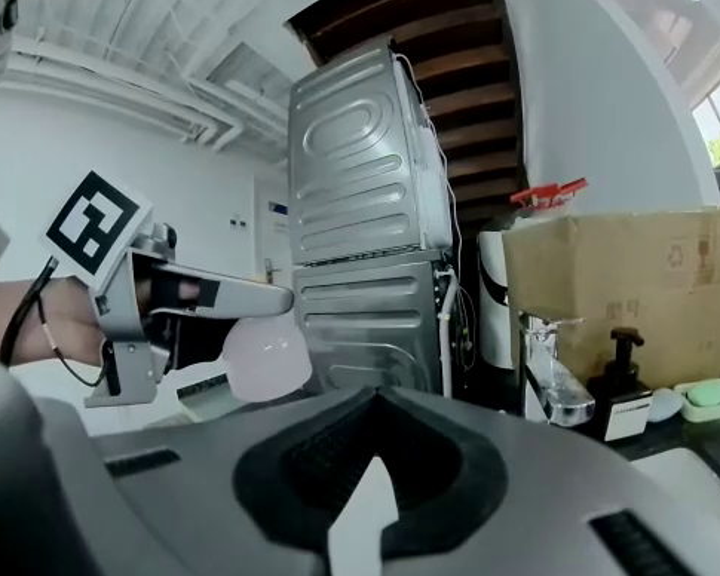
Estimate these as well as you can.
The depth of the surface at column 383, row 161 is 595 millimeters.
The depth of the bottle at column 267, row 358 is 184 millimeters.
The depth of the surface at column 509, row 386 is 935 millimeters.
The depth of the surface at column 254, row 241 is 2263 millimeters.
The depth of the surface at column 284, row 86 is 1469 millimeters.
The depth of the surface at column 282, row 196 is 2578 millimeters.
